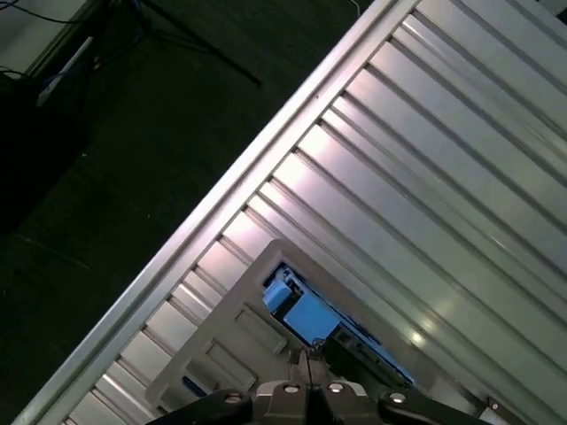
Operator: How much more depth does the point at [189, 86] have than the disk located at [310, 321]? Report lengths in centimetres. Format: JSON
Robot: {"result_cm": 95}
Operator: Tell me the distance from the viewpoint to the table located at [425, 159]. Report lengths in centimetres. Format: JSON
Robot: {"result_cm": 36}
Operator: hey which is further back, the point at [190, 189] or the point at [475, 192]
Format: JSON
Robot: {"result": "point at [190, 189]"}
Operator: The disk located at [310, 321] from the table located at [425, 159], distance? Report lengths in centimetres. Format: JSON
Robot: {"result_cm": 24}
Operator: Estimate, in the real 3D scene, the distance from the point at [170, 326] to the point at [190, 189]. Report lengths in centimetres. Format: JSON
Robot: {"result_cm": 82}
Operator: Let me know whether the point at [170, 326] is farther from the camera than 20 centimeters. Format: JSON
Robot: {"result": true}
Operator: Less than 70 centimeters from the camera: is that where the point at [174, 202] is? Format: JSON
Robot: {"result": false}
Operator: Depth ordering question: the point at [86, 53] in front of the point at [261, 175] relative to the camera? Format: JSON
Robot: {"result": false}
